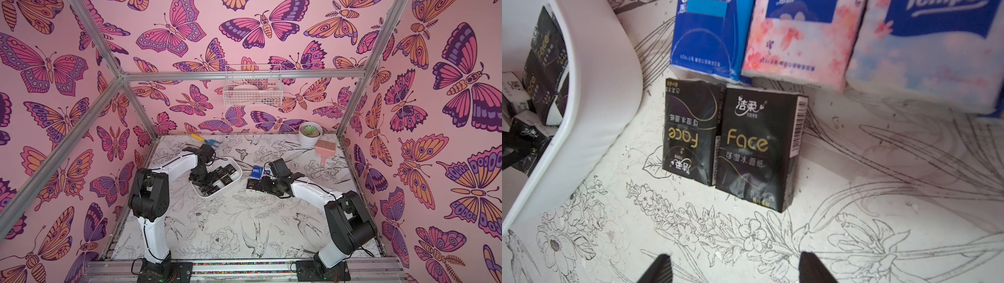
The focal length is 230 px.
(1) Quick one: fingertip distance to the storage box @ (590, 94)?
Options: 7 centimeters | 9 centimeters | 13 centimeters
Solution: 13 centimeters
